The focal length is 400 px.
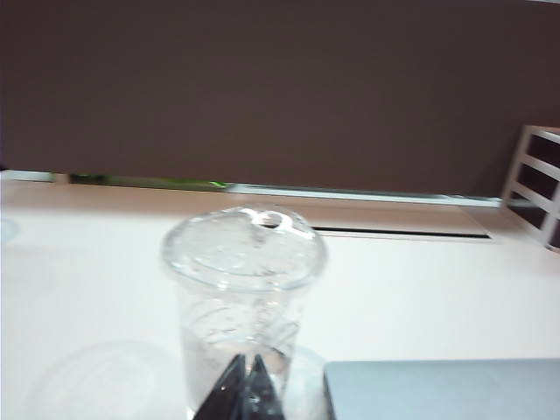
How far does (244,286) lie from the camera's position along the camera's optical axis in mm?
197

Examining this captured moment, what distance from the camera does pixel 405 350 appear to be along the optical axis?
1.219ft

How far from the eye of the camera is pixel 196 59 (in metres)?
0.605

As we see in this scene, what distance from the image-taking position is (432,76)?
63.1 centimetres

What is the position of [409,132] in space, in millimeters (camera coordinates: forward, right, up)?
(671, 205, 133)

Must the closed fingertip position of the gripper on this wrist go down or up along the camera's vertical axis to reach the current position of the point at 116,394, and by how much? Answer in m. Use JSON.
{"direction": "down", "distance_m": 0.099}

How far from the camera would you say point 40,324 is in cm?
35.8

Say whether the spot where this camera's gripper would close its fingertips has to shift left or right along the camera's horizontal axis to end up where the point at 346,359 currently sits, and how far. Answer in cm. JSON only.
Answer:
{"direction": "right", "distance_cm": 6.1}

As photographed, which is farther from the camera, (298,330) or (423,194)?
(423,194)

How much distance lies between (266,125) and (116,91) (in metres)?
0.237

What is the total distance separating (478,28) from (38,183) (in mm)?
738

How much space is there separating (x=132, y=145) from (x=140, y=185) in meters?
0.070

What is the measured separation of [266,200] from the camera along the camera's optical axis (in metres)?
0.680

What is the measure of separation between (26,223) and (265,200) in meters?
0.344

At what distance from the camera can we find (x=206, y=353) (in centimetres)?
21.8

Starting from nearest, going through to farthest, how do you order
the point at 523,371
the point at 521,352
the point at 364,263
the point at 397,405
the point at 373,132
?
the point at 397,405
the point at 523,371
the point at 521,352
the point at 364,263
the point at 373,132

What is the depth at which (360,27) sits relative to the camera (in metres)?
0.596

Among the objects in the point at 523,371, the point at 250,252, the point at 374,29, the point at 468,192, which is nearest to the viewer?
the point at 250,252

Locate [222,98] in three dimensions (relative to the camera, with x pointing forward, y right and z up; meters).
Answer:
(0.631, -0.103, 0.179)

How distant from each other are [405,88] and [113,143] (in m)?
0.483

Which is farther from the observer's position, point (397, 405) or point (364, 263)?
point (364, 263)

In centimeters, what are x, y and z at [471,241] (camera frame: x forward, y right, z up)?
(60.4, 27.8, -4.5)

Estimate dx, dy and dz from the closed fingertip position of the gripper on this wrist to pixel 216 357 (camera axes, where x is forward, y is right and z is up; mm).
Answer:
(121, -29, -41)

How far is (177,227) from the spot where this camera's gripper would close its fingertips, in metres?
0.154

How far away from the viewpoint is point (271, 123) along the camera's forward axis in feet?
2.143

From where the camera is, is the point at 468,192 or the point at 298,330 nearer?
the point at 298,330

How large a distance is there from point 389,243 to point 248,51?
1.168 feet
